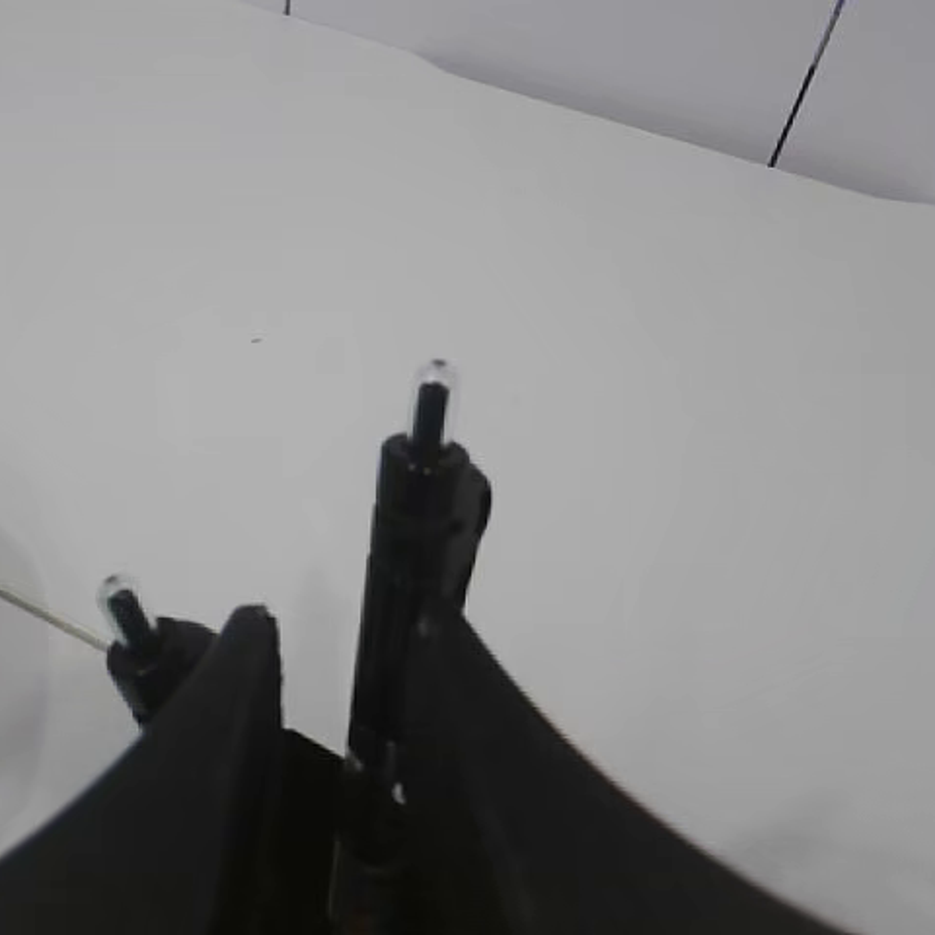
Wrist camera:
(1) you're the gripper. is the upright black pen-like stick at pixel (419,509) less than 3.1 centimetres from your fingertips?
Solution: yes
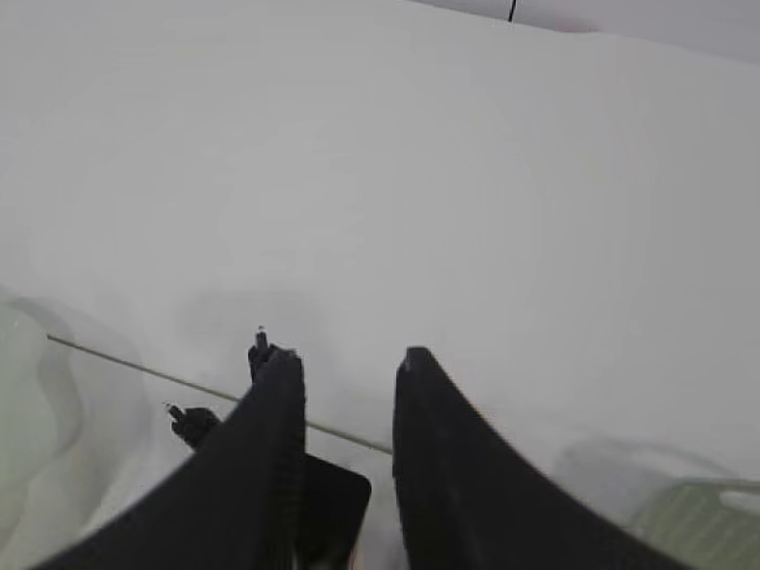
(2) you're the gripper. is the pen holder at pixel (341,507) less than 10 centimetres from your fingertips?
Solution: no
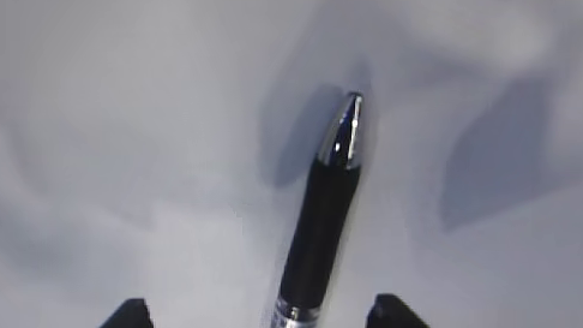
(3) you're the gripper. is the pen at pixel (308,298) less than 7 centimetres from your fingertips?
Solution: yes
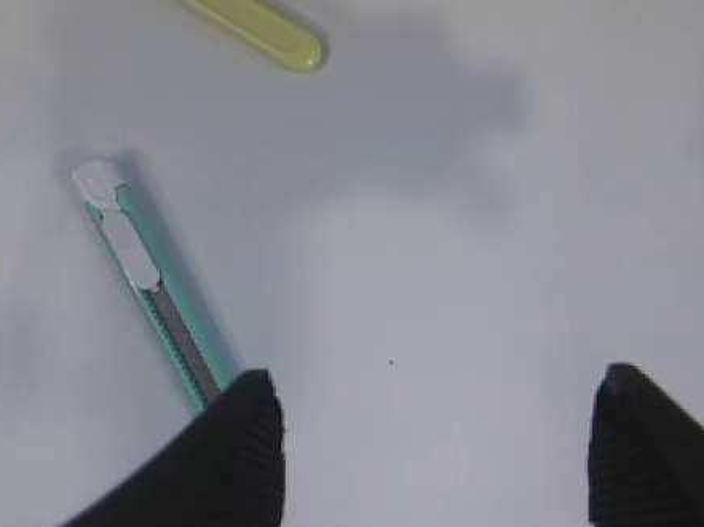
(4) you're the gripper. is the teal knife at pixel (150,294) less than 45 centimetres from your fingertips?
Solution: yes
